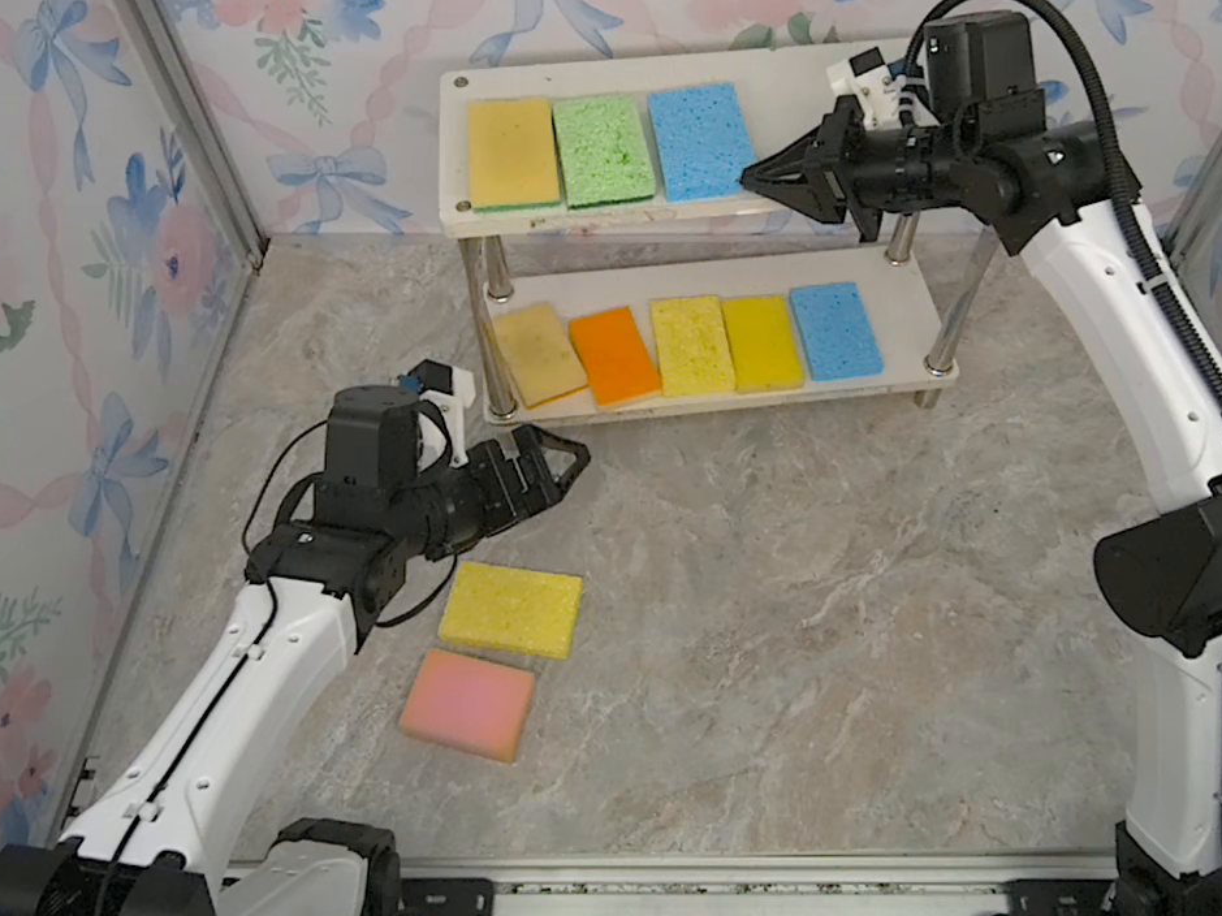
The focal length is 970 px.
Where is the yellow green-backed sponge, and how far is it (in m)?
(514, 151), 0.792 m
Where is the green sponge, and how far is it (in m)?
(603, 141), 0.795 m
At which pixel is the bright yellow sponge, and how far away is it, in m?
(760, 327), 1.045 m
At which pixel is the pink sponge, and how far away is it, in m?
(480, 709), 0.854 m
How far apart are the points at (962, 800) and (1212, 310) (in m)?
0.73
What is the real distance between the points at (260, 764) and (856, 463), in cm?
68.3
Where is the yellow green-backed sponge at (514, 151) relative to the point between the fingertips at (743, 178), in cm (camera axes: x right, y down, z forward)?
-18.5, -2.5, 1.7
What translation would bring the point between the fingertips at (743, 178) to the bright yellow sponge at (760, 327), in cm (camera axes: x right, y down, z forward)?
4.1, 11.4, 27.0
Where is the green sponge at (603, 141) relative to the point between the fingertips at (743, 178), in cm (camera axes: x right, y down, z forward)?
-11.3, -3.4, 2.0
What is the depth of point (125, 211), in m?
1.00
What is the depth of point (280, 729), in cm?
50.7
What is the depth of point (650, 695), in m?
0.88
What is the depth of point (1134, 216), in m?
0.57
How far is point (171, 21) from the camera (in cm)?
101.8
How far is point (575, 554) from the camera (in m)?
0.96
